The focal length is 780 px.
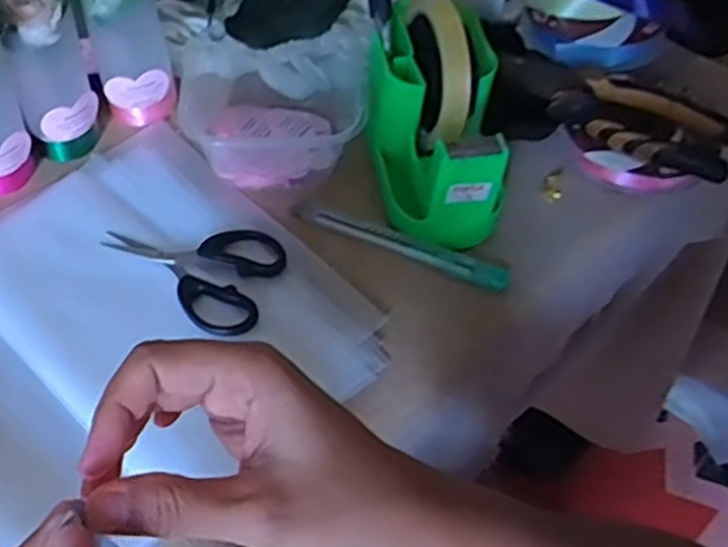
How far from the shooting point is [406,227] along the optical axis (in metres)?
0.503

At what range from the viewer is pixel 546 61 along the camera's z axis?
583mm

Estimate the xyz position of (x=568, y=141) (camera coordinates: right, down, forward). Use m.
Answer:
(0.128, -0.087, 0.552)

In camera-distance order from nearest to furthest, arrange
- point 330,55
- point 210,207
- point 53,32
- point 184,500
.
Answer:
point 184,500, point 53,32, point 210,207, point 330,55

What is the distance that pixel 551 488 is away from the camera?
96.1 centimetres

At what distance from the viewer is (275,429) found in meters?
0.263

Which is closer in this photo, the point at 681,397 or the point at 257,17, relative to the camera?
the point at 257,17

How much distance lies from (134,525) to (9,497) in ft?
0.599

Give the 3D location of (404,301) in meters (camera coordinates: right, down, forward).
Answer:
(0.020, 0.016, 0.477)

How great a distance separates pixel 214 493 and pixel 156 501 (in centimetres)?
1.9

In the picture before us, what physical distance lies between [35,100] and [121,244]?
0.120 metres

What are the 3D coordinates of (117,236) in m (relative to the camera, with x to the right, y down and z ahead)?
(-0.160, -0.024, 0.483)

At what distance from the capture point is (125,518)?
0.240 meters

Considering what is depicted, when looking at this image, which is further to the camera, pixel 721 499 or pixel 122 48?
pixel 721 499

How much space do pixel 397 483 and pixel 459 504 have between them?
3.2 centimetres

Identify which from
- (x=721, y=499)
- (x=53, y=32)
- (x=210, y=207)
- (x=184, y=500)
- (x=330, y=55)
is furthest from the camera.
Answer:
(x=721, y=499)

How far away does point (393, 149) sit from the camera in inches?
20.54

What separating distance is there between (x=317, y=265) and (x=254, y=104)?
0.155 meters

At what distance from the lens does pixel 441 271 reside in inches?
19.47

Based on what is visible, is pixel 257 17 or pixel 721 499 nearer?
pixel 257 17

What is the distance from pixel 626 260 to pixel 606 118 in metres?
0.108

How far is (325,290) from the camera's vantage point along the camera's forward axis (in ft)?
1.564

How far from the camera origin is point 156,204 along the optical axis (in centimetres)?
50.1
